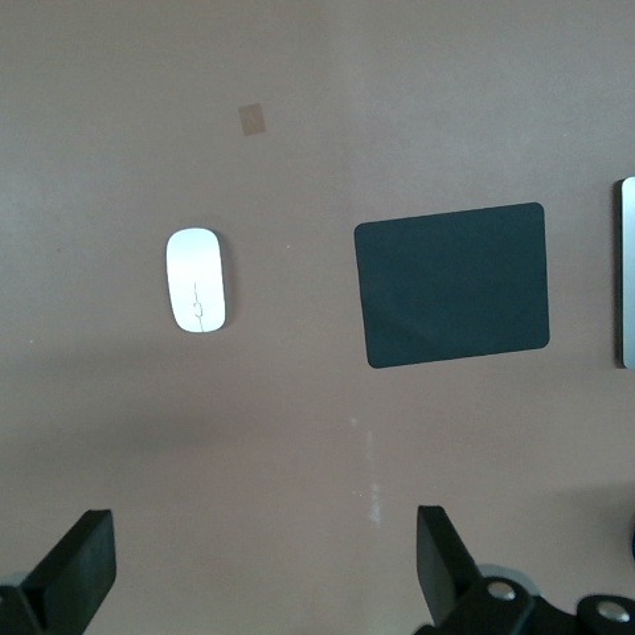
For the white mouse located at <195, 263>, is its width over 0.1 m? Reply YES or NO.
NO
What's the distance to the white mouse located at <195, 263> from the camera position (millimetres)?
549
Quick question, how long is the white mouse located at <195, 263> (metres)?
0.112
